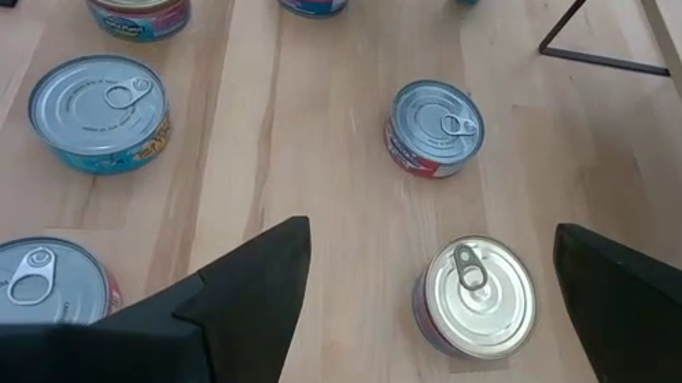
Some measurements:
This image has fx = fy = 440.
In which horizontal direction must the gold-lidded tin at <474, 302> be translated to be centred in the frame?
left
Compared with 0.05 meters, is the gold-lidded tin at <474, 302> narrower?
no
